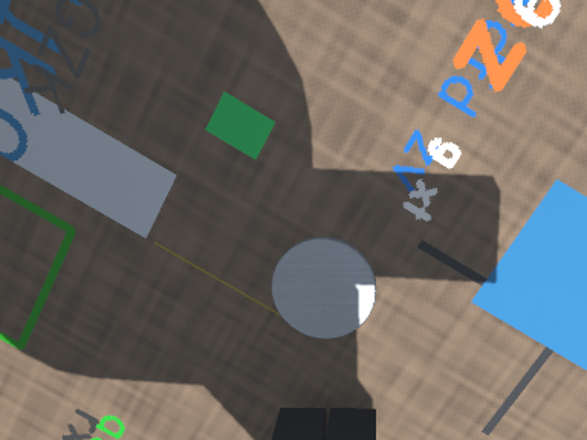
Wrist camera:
Along the camera's viewing axis, the coin at column 324, row 287 is 8.2 cm out.
The depth at the spot at pixel column 89, row 89 is 8.6 cm.
The camera is separated from the spot at pixel column 364, row 323 by 8.4 cm.
